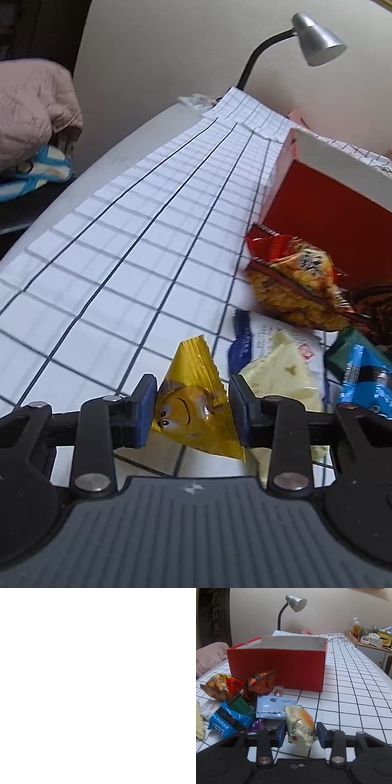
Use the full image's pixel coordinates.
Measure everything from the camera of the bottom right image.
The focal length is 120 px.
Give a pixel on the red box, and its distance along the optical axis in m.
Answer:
[277,666], 0.295 m

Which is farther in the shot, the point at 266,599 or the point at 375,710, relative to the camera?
the point at 266,599

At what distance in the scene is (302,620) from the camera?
1.105 m

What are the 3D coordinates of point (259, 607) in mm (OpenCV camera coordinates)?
(-364, -814, 1066)

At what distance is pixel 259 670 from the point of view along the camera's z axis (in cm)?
31.6

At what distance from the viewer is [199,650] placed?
35.72 inches

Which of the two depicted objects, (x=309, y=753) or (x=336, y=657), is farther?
(x=336, y=657)

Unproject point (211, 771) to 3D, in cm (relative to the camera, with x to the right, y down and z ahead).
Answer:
(-4.0, 3.9, 3.8)

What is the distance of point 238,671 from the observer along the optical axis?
1.116 ft

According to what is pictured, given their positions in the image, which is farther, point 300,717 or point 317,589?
point 317,589

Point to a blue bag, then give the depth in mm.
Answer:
(229, 720), 177 mm

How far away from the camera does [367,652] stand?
2.742ft

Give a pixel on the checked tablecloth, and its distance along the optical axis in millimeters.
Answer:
(363,687), 325 millimeters

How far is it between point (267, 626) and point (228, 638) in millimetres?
1744

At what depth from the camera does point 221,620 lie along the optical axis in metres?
2.191

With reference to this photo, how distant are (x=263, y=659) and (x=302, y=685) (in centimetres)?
11.7

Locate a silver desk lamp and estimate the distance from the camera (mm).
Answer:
(296, 602), 778 mm

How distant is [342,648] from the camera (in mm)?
740

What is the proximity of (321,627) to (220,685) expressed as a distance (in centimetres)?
111.9

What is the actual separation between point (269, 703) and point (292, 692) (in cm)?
9.5

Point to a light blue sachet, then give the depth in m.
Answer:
(272, 708), 0.217 m

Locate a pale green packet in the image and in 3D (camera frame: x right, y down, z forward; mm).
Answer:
[300,725], at (6, 40, 123)

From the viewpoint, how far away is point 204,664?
858mm
